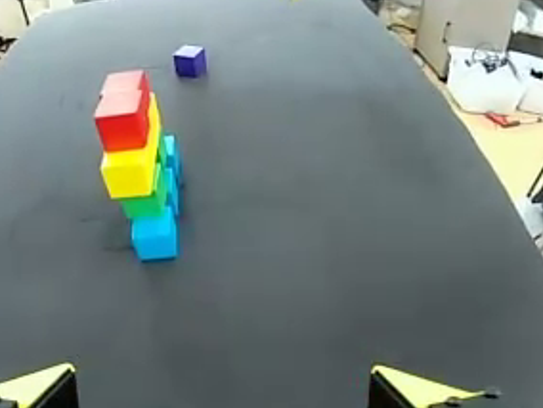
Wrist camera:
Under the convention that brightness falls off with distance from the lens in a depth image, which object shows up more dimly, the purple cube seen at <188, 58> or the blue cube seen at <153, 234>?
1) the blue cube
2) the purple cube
2) the purple cube
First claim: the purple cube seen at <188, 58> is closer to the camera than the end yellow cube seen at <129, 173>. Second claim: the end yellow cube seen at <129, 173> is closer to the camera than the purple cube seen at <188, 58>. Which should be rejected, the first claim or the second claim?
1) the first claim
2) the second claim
1) the first claim
